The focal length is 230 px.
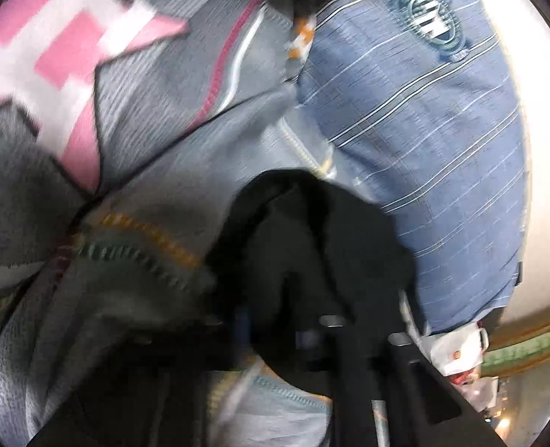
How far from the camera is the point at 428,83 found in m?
0.242

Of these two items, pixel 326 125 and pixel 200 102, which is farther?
pixel 326 125

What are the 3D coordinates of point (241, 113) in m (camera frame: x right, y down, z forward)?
(-0.019, -0.064, 0.122)

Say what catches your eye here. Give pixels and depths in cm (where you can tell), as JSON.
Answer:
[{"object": "grey bedspread", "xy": [197, 159]}, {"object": "blue plaid pillow", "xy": [420, 129], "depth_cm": 29.1}, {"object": "black pants", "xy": [308, 233]}]

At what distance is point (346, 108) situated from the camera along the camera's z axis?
0.977ft

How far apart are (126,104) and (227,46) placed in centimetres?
6.8

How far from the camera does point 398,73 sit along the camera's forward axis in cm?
24.4

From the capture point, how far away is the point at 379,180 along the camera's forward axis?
36.2 cm

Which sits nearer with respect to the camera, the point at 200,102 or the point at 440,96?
the point at 200,102

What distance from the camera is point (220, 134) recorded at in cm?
10.7

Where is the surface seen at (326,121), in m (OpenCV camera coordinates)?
(0.079, -0.154, 0.319)

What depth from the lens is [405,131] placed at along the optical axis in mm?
299

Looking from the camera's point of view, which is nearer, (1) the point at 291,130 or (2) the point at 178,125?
(2) the point at 178,125

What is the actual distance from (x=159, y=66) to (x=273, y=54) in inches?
4.22

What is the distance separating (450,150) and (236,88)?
1.265 feet

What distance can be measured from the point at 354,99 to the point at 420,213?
0.248m

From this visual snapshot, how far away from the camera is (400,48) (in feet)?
0.717

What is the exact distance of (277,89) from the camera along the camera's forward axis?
6.42 inches
